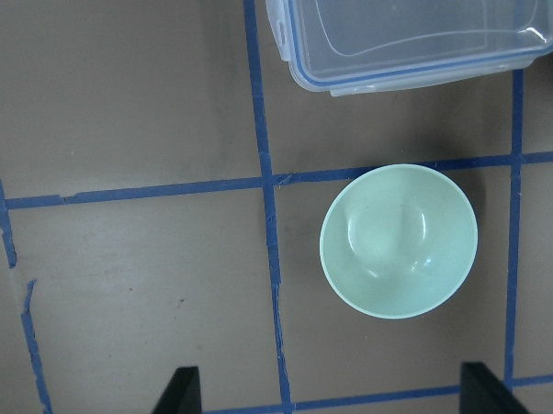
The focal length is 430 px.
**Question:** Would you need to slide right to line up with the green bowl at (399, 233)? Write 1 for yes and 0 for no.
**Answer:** 1

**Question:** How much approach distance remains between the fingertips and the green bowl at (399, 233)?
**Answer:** 26.0 cm

